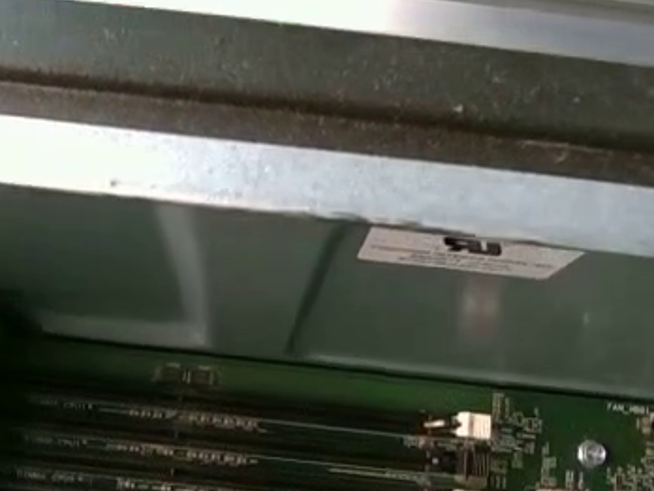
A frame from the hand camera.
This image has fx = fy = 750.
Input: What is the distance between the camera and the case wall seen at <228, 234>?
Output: 11.7 centimeters
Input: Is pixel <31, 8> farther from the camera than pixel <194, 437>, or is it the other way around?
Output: pixel <194, 437>
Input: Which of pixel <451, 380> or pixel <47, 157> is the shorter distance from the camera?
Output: pixel <47, 157>
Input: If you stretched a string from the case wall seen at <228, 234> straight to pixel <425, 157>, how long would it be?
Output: 5.2 centimeters
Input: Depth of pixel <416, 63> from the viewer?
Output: 7.3 centimeters
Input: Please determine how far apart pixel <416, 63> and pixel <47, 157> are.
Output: 3.5 centimeters
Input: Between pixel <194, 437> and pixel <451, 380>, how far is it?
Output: 7.4 centimeters
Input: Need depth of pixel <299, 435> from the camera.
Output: 20.5 centimeters
